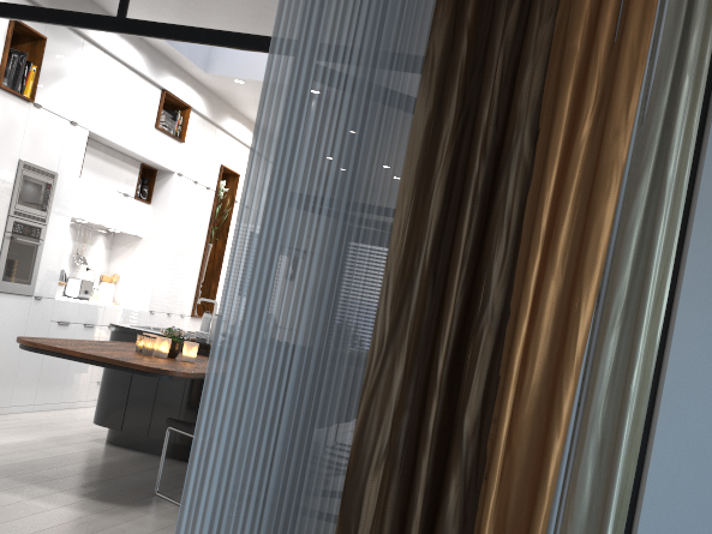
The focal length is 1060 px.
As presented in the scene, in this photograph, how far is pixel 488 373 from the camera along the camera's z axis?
314cm

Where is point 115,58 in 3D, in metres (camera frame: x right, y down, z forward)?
(-2.06, -1.79, 9.11)

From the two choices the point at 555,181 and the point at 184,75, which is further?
the point at 184,75

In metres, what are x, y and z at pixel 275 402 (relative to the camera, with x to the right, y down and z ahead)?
(-0.25, 0.43, 3.34)

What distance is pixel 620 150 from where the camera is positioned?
3.12m

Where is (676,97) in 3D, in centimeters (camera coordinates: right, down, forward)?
(94, -50, 315)

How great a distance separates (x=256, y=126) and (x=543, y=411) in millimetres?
1272

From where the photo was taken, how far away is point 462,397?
3.12 meters

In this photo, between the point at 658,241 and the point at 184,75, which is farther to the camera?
the point at 184,75

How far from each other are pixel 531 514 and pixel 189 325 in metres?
9.19

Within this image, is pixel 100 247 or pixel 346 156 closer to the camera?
pixel 346 156

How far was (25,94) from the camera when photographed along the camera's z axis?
7.83m

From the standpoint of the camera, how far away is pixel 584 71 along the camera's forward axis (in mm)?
3197

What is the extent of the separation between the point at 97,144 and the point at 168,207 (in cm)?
144

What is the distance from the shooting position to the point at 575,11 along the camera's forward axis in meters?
3.18

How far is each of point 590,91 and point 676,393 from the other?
92cm

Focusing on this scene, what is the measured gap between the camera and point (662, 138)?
314cm

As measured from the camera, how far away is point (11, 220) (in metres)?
7.89

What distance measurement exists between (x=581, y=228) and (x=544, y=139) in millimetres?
291

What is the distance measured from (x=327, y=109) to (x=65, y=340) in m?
3.60

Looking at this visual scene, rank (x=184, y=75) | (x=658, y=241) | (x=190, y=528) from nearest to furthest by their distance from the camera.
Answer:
(x=658, y=241) < (x=190, y=528) < (x=184, y=75)

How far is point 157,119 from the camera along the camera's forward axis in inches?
398

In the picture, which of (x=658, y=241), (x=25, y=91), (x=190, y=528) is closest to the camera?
(x=658, y=241)
